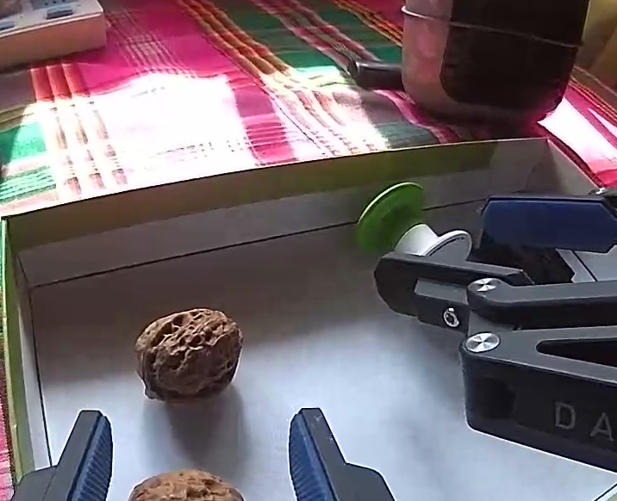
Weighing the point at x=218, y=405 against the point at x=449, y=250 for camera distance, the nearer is the point at x=218, y=405.
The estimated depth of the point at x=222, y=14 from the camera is 38.9 centimeters.
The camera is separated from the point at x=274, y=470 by 14.1 centimeters.
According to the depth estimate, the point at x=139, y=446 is 13.8 centimeters from the camera.
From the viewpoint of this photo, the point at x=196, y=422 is 14.7 centimeters away.
